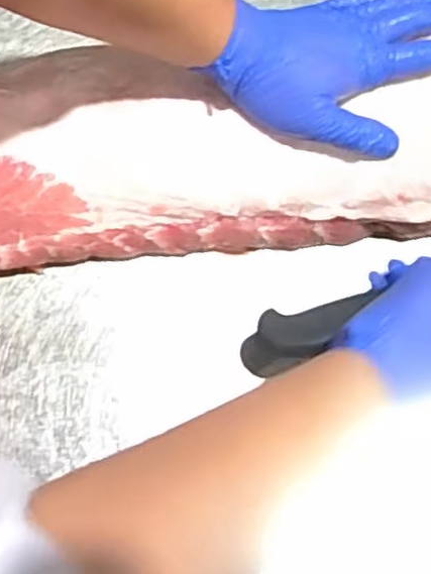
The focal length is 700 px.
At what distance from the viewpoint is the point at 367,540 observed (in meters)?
0.433

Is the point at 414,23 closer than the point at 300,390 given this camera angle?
No

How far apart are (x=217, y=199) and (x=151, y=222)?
0.147 ft

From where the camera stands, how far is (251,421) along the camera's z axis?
329mm

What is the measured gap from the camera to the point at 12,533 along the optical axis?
263mm

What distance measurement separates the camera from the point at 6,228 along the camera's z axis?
434mm

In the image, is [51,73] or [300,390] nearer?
[300,390]

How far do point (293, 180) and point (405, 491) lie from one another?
0.204m

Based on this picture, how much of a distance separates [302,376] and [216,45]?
0.622 feet

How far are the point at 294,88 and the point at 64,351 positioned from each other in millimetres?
222

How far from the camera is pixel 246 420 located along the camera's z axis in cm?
33.1

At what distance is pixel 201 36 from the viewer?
381mm

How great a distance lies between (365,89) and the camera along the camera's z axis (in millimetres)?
433

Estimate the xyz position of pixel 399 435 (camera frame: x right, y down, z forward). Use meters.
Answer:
(0.115, 0.092, 0.448)

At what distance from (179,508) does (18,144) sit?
24.1 centimetres

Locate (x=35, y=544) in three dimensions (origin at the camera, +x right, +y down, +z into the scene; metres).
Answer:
(-0.065, 0.092, 0.261)

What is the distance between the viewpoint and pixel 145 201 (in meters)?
0.437

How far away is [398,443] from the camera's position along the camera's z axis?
447 mm

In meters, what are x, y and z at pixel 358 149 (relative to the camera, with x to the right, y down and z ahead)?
(0.088, -0.085, 0.424)

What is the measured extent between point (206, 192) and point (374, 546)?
236 millimetres
